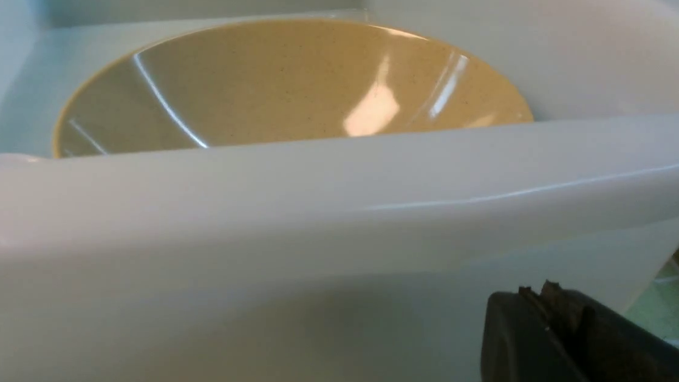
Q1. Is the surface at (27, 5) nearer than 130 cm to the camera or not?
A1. yes

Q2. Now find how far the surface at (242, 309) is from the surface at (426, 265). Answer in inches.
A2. 2.3 in

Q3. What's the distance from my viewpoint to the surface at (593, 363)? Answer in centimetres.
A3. 9.2 cm

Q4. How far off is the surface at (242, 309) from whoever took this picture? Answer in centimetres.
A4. 16.6 cm

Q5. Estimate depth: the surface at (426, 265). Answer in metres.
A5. 0.141 m

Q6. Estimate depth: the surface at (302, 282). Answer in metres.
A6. 0.162 m

